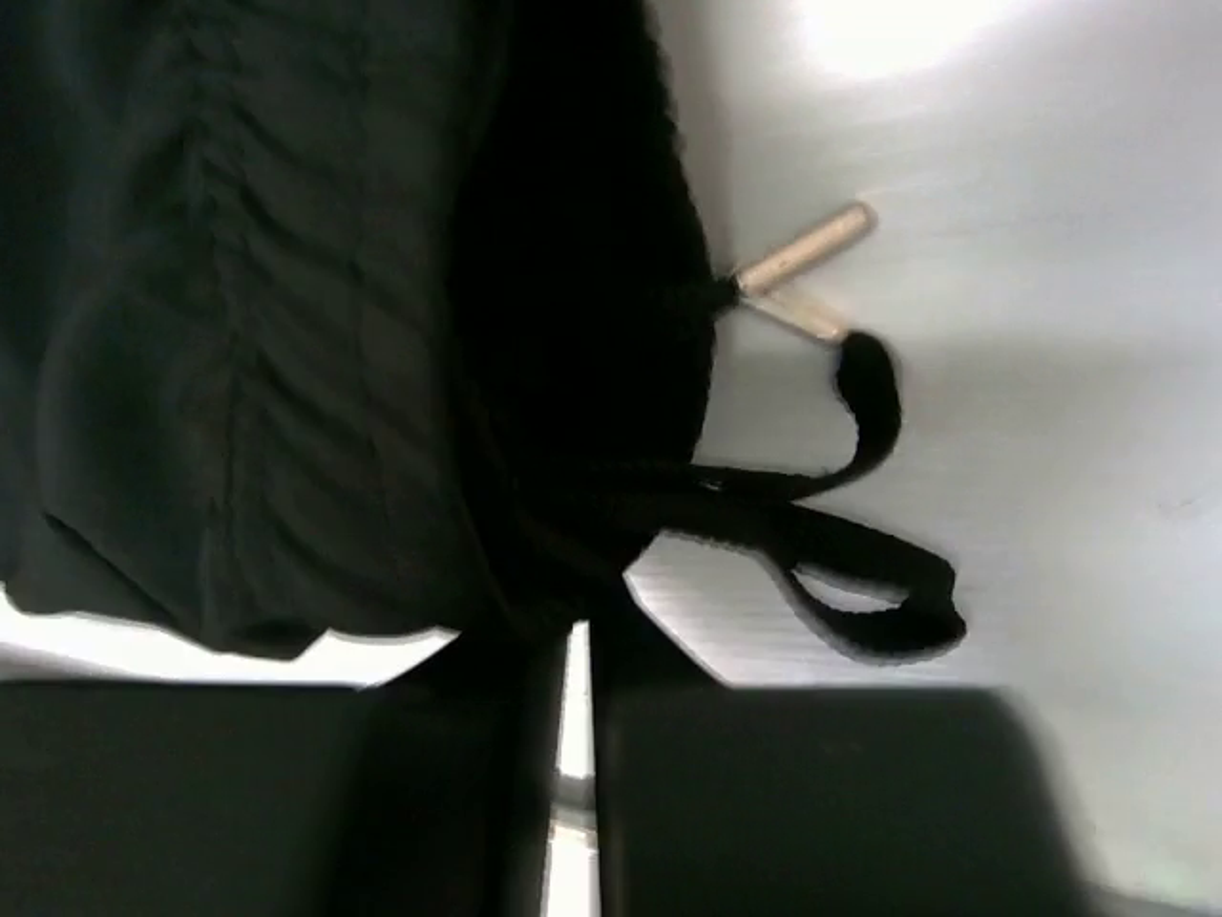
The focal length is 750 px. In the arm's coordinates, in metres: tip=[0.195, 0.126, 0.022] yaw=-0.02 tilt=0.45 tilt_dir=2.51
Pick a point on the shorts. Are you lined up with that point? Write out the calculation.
Shorts: pixel (287, 287)
Going straight down, the gripper lands at: (604, 515)
Gap right in the picture ≈ -0.023 m
Gap up in the picture ≈ 0.066 m
Picture right, in the arm's axes = (cos(yaw), sin(yaw)) = (cos(-0.02), sin(-0.02)) = (1.000, -0.020)
Picture up, in the arm's axes = (-sin(yaw), cos(yaw)) = (0.020, 1.000)
Move = gap right * picture right + gap up * picture up = -0.023 * (1.000, -0.020) + 0.066 * (0.020, 1.000) = (-0.022, 0.066) m
Goal = tip + move = (0.195, 0.126) + (-0.022, 0.066) = (0.173, 0.192) m
Length of the move = sqrt((-0.022)^2 + 0.066^2) = 0.070 m
Lined up (within 0.02 m)? 0.070 >= 0.02, so no
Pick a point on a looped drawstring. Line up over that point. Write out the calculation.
Looped drawstring: pixel (841, 574)
Going straight down, the gripper lands at: (604, 515)
Gap right in the picture ≈ 0.049 m
Gap up in the picture ≈ 0.004 m
Picture right, in the arm's axes = (cos(yaw), sin(yaw)) = (cos(-0.02), sin(-0.02)) = (1.000, -0.020)
Picture up, in the arm's axes = (-sin(yaw), cos(yaw)) = (0.020, 1.000)
Move = gap right * picture right + gap up * picture up = 0.049 * (1.000, -0.020) + 0.004 * (0.020, 1.000) = (0.049, 0.003) m
Goal = tip + move = (0.195, 0.126) + (0.049, 0.003) = (0.244, 0.129) m
Length of the move = sqrt(0.049^2 + 0.003^2) = 0.049 m
Lined up before moving (within 0.02 m)? 0.049 >= 0.02, so no
